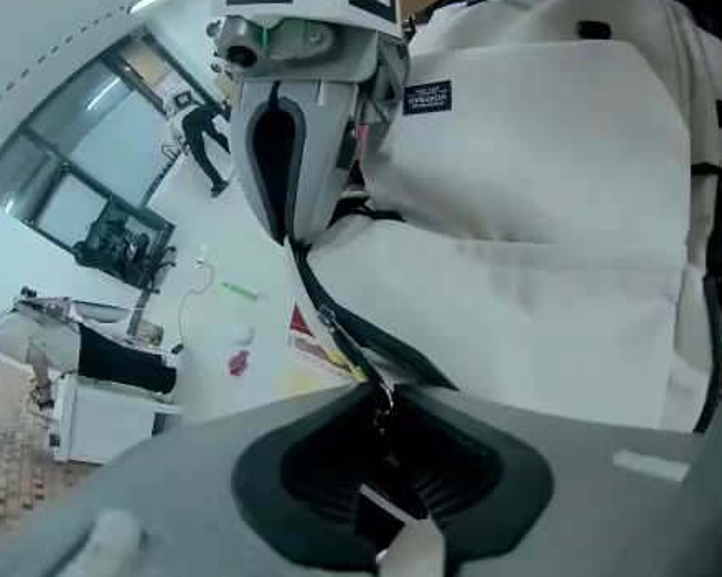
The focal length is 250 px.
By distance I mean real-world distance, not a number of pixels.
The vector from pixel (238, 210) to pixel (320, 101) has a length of 97.6 inches.
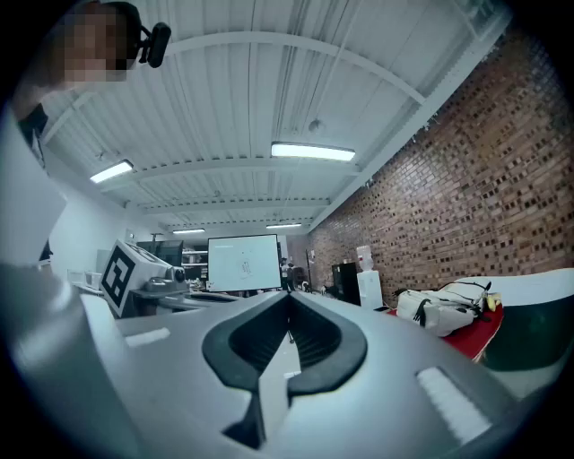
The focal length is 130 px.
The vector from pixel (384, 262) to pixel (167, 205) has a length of 201.3 inches.
